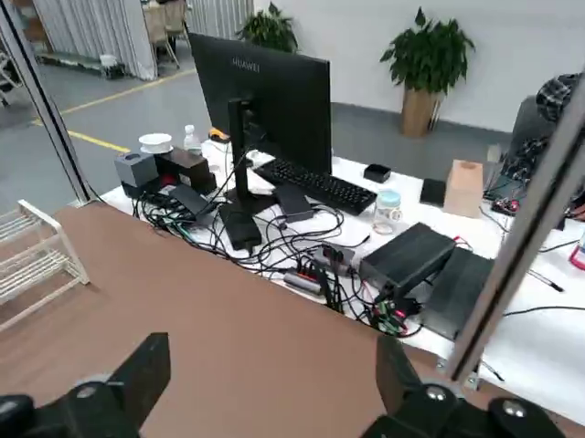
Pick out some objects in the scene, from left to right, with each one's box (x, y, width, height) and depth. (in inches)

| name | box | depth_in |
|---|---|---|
| white wire rack | [0, 200, 89, 131] | 31.8 |
| gray box | [114, 151, 45, 37] | 44.1 |
| black power adapter | [168, 184, 48, 36] | 41.9 |
| white plastic bottle | [183, 125, 19, 29] | 49.0 |
| black computer monitor | [189, 34, 143, 170] | 37.0 |
| black power adapter | [218, 203, 44, 51] | 39.0 |
| black keyboard | [254, 159, 123, 56] | 46.3 |
| black power adapter | [273, 184, 41, 39] | 43.8 |
| clear plastic jar | [373, 190, 29, 45] | 38.8 |
| green potted plant | [380, 7, 95, 130] | 112.2 |
| brown cardboard box | [443, 160, 40, 58] | 42.3 |

